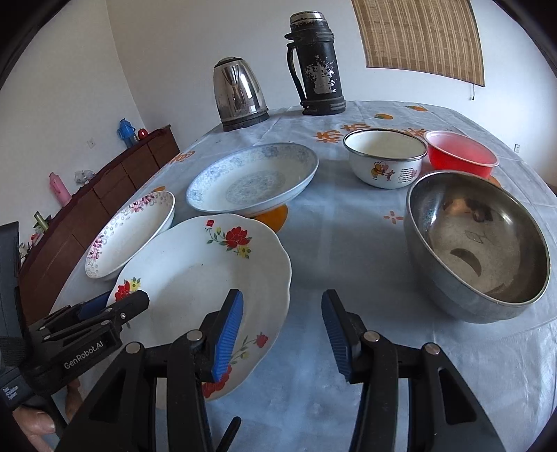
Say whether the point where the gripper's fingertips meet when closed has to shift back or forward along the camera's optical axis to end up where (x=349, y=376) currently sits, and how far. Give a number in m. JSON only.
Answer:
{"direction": "back", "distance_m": 0.069}

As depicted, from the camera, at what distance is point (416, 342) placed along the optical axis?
0.362ft

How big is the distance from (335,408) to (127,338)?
6.71 inches

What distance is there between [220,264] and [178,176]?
0.33 metres

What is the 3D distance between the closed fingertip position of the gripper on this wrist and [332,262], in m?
0.07

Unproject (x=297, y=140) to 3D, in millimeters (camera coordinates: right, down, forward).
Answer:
(33, -200, 398)

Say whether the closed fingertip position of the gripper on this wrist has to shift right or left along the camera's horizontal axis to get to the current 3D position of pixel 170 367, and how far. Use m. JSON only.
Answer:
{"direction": "left", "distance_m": 0.039}

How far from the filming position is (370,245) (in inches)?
6.99

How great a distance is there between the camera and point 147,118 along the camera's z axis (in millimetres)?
1989

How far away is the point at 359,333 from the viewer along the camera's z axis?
75mm

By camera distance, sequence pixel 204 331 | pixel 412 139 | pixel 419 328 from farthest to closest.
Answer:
pixel 412 139 → pixel 419 328 → pixel 204 331

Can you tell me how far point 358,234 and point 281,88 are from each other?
188.5 centimetres

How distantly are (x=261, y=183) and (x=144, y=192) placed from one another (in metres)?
0.31

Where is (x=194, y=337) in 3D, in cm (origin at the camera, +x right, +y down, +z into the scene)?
(-3.4, 3.9, 7.4)

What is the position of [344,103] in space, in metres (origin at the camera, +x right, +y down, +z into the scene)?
(0.186, -0.397, 0.513)

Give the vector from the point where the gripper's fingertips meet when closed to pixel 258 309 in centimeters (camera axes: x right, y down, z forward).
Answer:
(-1.6, 1.1, 0.8)

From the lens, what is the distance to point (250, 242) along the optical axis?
181mm

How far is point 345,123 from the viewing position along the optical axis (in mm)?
432

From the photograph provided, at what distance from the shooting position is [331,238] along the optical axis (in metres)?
0.20

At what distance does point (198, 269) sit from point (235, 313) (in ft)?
0.37

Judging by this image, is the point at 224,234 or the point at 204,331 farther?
the point at 224,234

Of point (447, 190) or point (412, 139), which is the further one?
point (412, 139)

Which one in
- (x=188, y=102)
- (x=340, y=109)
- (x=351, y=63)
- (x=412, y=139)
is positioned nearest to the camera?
(x=412, y=139)

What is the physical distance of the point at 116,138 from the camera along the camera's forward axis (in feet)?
5.68

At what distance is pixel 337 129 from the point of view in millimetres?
406

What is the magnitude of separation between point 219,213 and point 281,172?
0.415ft

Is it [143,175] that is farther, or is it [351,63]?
[143,175]
